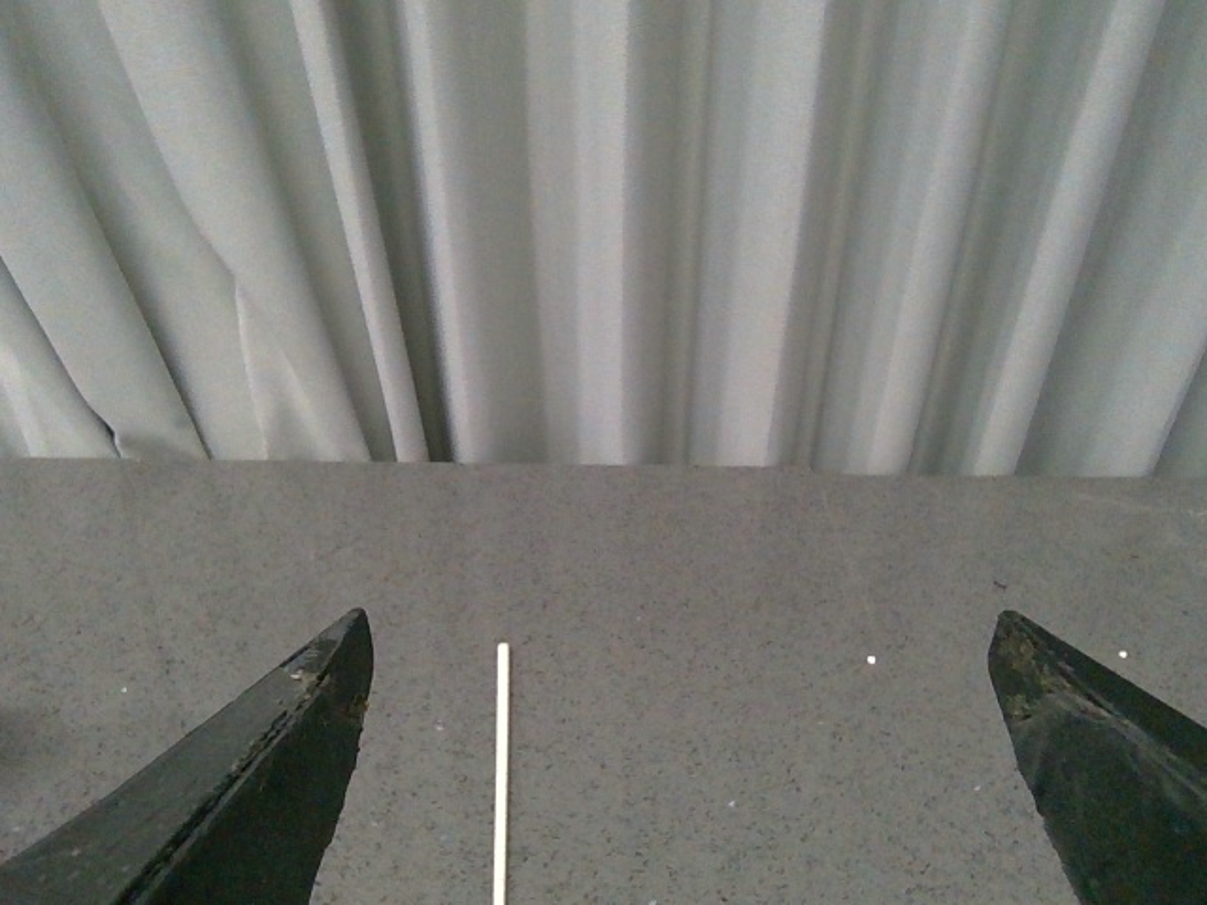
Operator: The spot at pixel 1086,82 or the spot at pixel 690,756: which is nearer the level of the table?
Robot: the spot at pixel 690,756
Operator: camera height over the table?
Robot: ~13.8 in
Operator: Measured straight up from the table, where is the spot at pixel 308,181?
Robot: ~9.7 in
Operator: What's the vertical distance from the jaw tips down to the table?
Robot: ~11.1 in
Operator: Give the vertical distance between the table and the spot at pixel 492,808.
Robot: ~0.0 in
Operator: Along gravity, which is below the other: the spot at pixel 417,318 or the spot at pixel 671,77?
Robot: the spot at pixel 417,318
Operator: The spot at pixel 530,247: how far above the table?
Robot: ~7.3 in
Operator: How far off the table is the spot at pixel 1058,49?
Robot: ~13.1 in
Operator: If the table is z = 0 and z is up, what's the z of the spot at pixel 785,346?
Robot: ~4.5 in
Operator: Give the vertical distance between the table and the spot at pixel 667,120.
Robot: ~11.3 in
